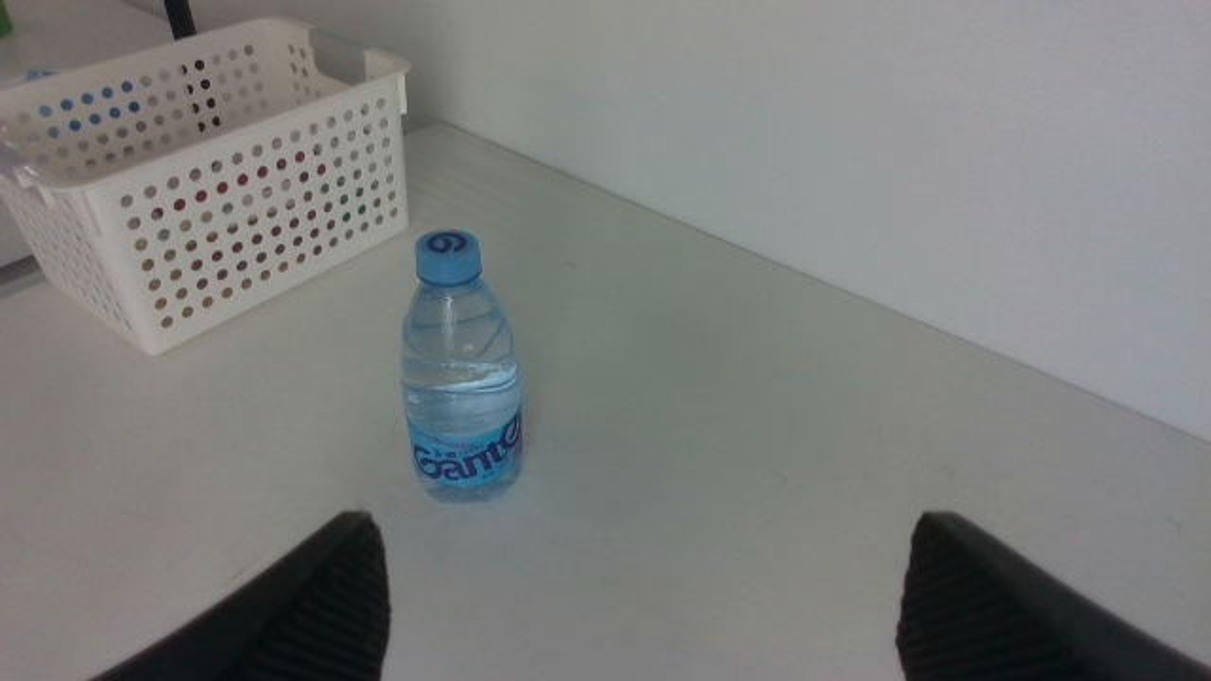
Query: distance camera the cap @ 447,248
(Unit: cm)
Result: 41.7cm.
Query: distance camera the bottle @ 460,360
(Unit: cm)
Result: 43.2cm.
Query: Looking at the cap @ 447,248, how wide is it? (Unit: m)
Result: 0.030m.
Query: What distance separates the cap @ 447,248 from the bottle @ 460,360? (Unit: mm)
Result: 57mm.
